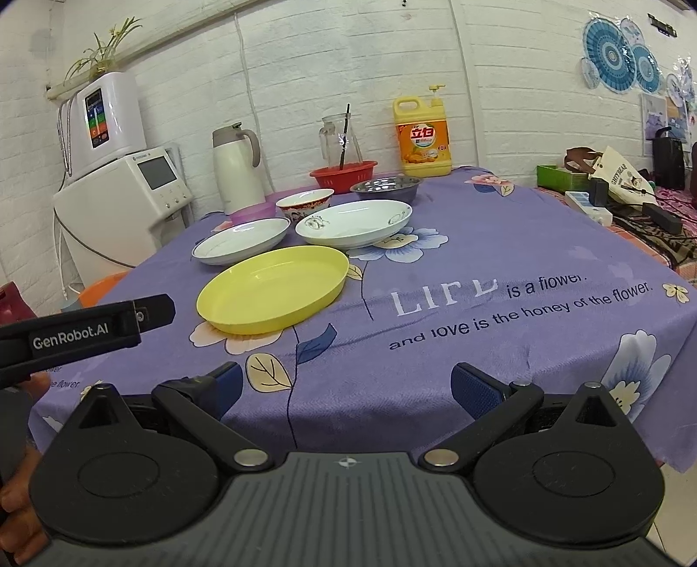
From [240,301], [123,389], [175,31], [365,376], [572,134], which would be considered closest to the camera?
[365,376]

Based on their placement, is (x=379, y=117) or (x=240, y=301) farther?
(x=379, y=117)

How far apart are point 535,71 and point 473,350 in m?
1.061

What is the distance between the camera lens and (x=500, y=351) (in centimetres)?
21.4

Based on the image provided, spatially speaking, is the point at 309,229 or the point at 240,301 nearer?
the point at 240,301

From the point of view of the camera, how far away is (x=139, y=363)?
11.08 inches

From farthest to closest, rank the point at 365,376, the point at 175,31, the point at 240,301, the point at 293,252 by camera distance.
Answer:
the point at 175,31
the point at 293,252
the point at 240,301
the point at 365,376

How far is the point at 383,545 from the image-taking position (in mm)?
35

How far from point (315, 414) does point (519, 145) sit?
3.441 feet

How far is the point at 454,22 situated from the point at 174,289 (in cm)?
103.9

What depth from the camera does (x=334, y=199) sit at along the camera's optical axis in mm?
765

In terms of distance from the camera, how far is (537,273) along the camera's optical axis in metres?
0.295

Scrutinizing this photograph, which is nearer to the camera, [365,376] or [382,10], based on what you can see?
[365,376]

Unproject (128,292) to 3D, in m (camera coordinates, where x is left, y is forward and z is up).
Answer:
(0.380, 0.469, -0.016)

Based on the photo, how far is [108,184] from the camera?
0.714 m

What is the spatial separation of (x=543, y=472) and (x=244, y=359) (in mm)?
252

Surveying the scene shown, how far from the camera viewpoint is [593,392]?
7.0 cm

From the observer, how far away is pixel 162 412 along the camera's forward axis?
0.072m

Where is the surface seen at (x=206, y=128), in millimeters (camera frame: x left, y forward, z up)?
(453, 882, 492)

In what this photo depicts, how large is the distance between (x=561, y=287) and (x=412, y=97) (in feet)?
2.366

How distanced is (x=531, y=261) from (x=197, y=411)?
1.150 ft

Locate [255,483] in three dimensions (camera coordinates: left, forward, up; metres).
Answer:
(0.016, 0.047, -0.035)

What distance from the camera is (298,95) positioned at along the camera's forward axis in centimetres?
84.8
